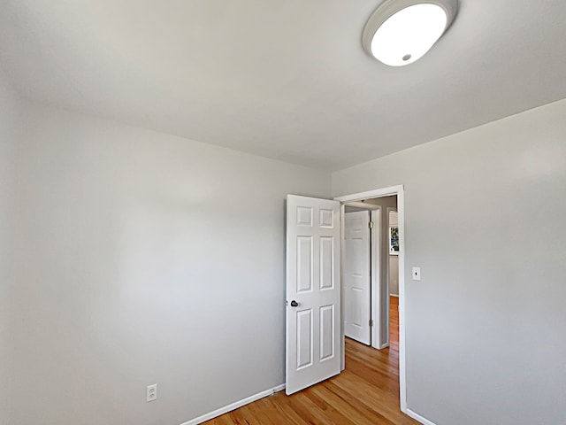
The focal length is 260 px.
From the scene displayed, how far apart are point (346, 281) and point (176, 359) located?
2.80m

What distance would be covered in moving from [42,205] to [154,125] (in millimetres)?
890

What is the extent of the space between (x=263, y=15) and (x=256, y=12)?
3cm

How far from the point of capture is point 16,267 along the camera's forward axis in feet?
5.17

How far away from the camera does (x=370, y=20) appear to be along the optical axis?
1.01m

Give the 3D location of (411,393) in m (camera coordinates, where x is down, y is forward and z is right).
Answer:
(1.56, 2.27, 1.11)

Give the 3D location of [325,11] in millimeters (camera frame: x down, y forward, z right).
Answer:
(-758, 987, 162)

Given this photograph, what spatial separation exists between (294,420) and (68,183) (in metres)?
2.51

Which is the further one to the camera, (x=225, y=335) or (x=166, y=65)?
(x=225, y=335)

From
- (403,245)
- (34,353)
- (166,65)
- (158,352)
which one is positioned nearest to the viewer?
(166,65)

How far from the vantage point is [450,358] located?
2031 mm

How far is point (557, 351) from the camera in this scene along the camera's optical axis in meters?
1.55

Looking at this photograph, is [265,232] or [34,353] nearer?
[34,353]

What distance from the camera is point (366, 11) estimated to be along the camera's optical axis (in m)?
0.98

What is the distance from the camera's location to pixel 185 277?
2164 mm

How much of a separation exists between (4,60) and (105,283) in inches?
53.8

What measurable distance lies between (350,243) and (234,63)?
3.37m

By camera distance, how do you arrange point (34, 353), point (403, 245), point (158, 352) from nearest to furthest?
point (34, 353)
point (158, 352)
point (403, 245)

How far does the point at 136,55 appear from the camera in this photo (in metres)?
1.24

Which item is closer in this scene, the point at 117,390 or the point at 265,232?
the point at 117,390

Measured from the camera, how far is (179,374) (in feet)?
6.89

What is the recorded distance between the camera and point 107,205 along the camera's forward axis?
1871mm

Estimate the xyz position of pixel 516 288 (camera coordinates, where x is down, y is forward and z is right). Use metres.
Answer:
(0.50, 1.73, 1.54)
